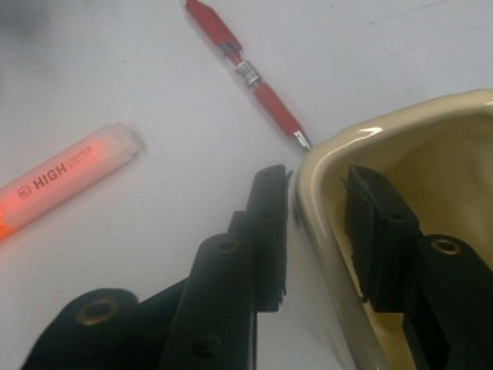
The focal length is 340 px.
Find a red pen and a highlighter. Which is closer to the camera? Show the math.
Red pen: pixel (214, 28), depth ≈ 22.9 cm
Highlighter: pixel (56, 181), depth ≈ 18.8 cm
Depths: 18.8 < 22.9
Closer: highlighter
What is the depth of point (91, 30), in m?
0.235
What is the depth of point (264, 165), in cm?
21.1
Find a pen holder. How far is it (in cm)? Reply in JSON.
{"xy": [464, 153], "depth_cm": 12.6}
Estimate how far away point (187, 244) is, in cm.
19.5
